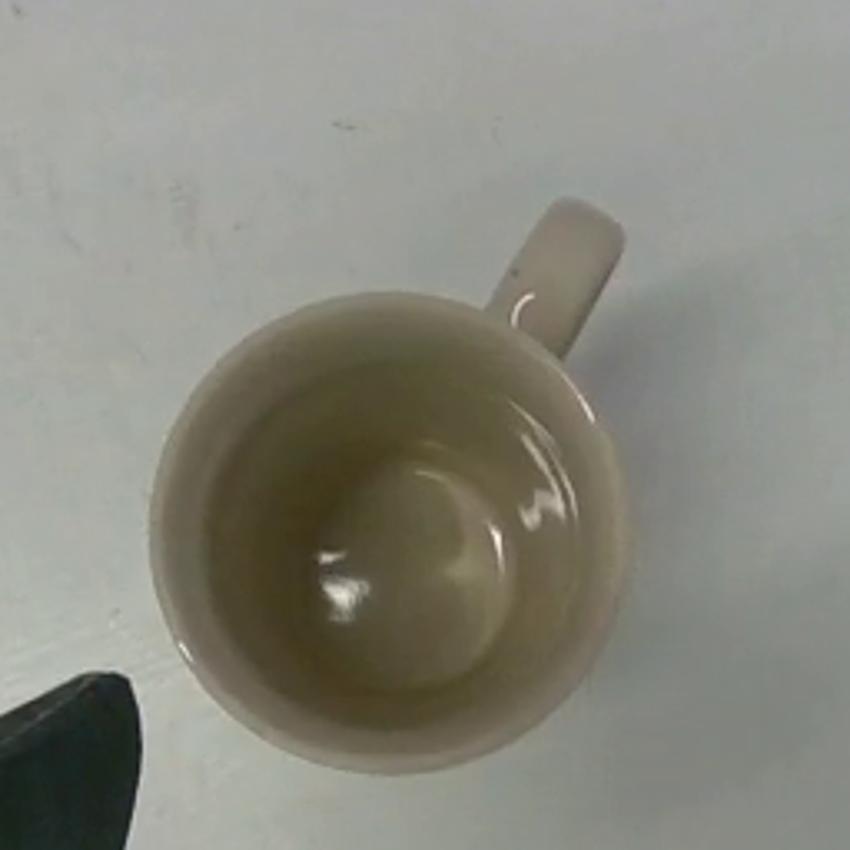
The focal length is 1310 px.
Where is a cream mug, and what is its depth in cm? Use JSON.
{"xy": [386, 522], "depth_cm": 38.1}
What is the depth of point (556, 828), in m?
0.383
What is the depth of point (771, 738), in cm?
39.3
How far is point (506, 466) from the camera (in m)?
0.304
